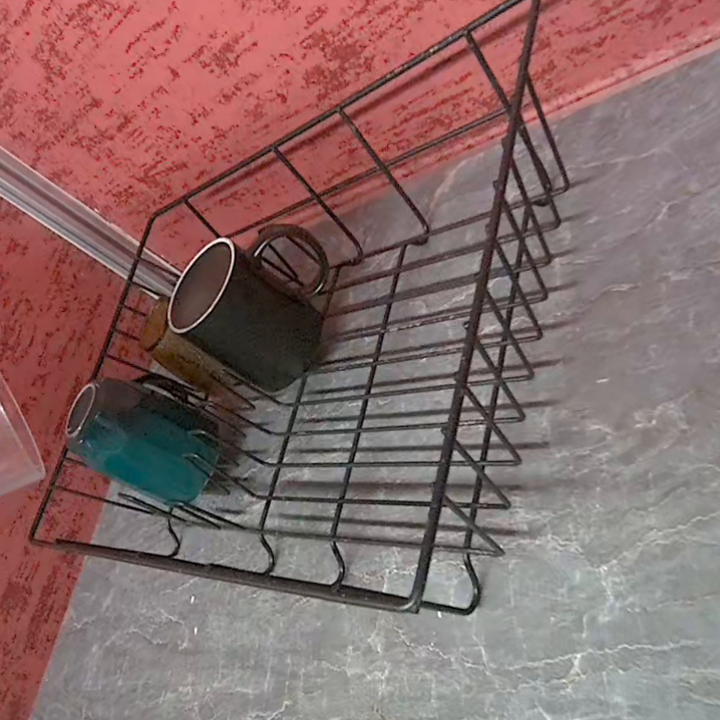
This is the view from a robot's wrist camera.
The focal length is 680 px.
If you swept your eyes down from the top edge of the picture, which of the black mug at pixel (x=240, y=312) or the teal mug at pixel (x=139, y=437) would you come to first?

the black mug

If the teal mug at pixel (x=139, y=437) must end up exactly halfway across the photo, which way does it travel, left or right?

right

